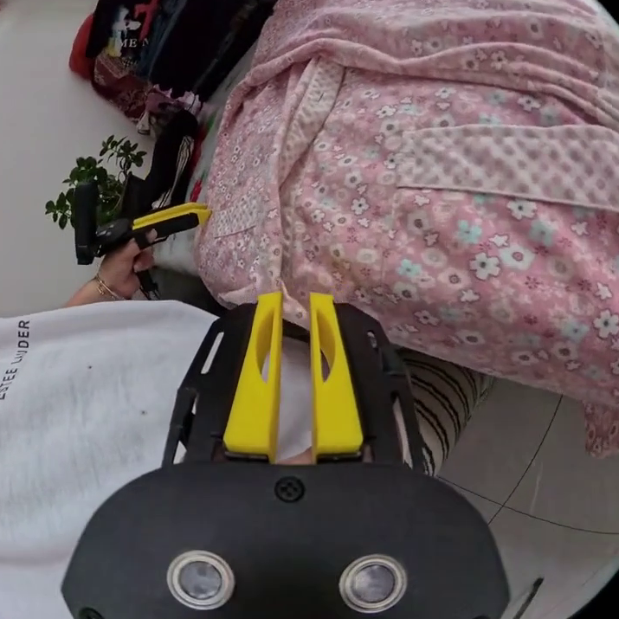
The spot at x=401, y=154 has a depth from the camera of 11.7 centimeters.
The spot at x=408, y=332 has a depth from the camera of 13.6 centimeters.
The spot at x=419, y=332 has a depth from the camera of 13.0 centimeters.
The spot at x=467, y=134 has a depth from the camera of 8.9 centimeters.
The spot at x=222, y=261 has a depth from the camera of 27.1 centimeters.
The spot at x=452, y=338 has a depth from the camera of 11.5 centimeters.
